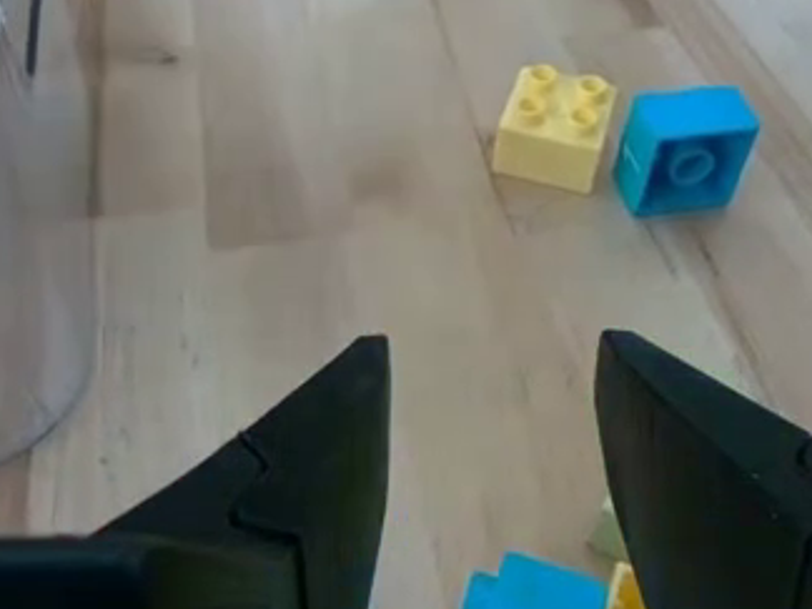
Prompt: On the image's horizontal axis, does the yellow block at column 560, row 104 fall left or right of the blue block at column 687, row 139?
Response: Left.

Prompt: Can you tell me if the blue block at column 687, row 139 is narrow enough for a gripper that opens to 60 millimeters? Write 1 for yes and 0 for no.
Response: 1

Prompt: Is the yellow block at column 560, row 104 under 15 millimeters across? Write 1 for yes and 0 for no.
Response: 0

